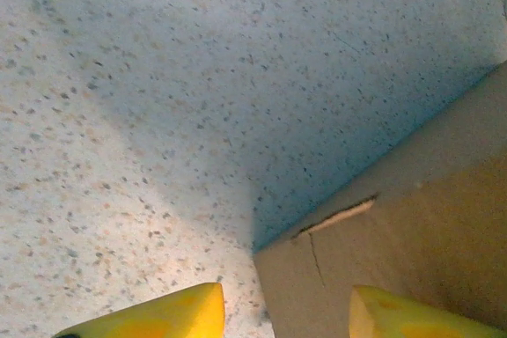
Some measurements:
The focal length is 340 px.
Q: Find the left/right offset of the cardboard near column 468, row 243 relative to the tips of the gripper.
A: Right 38 mm
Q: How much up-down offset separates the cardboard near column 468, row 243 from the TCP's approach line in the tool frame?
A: Up 28 mm
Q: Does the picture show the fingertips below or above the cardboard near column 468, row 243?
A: Below
